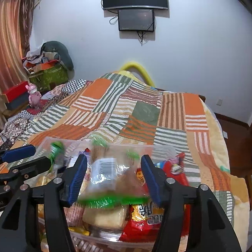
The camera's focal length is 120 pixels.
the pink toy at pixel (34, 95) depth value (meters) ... 0.789
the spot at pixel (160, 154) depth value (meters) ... 0.200
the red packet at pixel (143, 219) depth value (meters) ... 0.106
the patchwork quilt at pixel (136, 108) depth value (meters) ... 0.495
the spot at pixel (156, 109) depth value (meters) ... 0.517
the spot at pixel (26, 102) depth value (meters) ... 0.802
